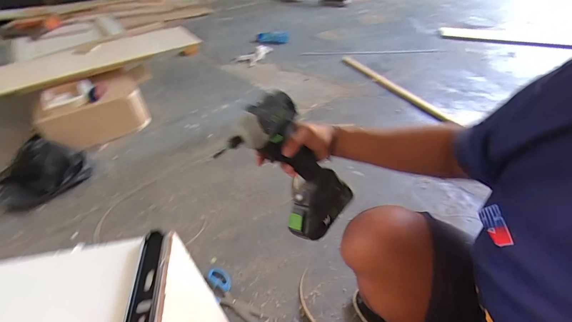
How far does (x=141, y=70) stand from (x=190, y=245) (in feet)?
3.057

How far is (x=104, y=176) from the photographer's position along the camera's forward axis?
1.024 meters

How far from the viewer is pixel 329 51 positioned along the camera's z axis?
70.75 inches

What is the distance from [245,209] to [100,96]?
0.741 metres

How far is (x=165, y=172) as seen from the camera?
1.012 meters

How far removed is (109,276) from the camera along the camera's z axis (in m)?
0.205

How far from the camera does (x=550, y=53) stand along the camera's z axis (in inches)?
67.99

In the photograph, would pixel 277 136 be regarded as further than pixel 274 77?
No

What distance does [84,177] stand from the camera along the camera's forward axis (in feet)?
3.229

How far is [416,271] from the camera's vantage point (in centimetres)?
34.6

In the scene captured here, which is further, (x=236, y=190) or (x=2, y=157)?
(x=2, y=157)

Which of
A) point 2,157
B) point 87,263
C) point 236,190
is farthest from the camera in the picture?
point 2,157

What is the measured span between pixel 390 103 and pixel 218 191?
0.890 metres

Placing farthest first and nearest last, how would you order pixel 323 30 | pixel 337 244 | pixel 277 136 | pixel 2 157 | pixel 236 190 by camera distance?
pixel 323 30 > pixel 2 157 > pixel 236 190 > pixel 337 244 > pixel 277 136

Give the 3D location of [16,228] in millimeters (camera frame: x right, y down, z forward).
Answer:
(-806, 202, 851)

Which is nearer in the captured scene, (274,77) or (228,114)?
(228,114)

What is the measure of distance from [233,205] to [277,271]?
0.270 m

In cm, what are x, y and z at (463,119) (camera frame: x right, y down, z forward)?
(79.7, -18.8, 127.6)

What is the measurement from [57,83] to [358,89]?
1.298 meters

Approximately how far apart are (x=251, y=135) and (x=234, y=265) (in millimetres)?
466

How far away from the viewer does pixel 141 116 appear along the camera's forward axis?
1.207 meters

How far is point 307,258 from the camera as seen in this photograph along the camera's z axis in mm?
775

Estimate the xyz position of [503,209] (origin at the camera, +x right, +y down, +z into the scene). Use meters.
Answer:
(0.197, 0.044, 0.258)
